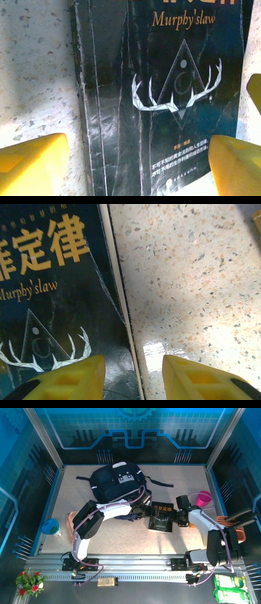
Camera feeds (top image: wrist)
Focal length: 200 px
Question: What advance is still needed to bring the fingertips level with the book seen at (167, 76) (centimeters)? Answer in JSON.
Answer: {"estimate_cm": 5.5}

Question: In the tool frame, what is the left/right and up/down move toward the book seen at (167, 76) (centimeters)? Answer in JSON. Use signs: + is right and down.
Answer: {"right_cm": 1.9, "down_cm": -0.6}

